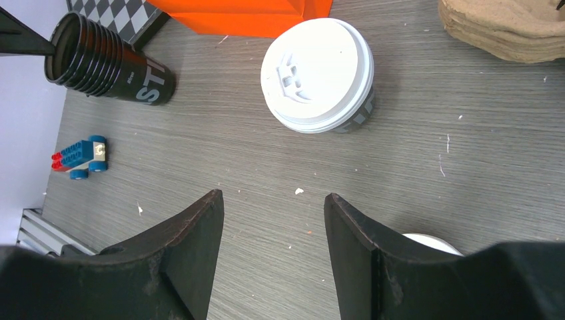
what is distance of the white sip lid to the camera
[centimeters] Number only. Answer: 21.5
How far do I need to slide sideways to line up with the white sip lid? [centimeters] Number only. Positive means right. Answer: 3.2
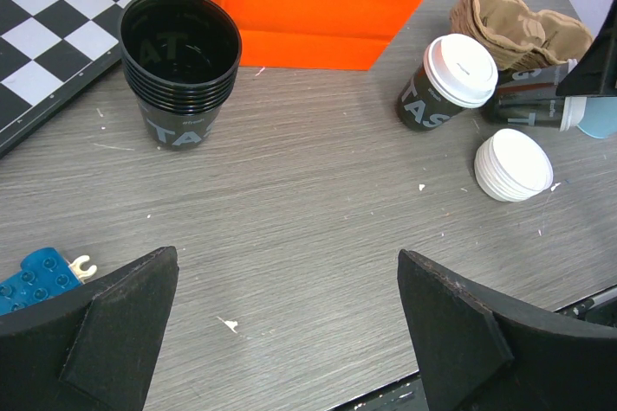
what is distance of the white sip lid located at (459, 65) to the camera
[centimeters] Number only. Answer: 40.4
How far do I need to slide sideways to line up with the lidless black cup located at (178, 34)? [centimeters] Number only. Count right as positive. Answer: -9.5
